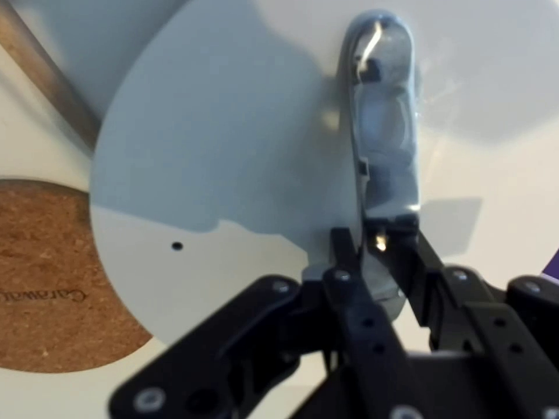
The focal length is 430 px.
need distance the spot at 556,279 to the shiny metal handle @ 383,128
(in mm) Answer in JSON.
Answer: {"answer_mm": 295}
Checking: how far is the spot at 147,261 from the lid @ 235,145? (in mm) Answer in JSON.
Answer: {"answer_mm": 60}
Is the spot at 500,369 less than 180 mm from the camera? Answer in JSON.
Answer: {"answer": true}
